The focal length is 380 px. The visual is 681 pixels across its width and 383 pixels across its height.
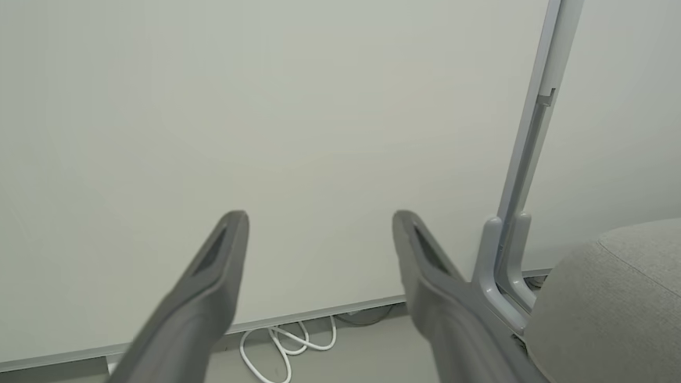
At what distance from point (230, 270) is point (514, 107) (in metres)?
0.72

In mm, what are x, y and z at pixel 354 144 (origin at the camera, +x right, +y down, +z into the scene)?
(23, -78, 627)

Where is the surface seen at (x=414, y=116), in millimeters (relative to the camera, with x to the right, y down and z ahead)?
(123, -125, 642)

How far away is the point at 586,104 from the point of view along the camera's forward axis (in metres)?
0.76

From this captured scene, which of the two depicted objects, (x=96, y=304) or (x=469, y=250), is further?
(x=469, y=250)

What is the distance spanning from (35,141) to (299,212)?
381mm

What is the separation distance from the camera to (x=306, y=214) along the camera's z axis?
651 millimetres

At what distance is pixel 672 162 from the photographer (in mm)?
908

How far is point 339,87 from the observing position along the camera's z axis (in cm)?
58.3

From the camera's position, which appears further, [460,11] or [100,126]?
[460,11]

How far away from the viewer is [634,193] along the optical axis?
0.91 metres

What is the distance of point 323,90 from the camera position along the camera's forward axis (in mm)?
577

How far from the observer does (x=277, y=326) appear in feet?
2.63

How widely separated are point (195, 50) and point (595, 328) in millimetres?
642

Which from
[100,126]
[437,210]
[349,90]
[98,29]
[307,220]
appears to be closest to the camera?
[98,29]

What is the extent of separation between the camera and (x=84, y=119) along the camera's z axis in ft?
1.61

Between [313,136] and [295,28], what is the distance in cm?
15.7

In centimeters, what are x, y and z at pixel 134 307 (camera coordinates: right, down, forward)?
(-34.0, 19.2, 61.8)

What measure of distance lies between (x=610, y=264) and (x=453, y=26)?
410 millimetres

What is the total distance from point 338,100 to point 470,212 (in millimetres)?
365

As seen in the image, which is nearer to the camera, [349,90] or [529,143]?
[349,90]

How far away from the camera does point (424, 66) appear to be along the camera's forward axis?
0.61m

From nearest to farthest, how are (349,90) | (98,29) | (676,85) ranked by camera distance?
(98,29) < (349,90) < (676,85)
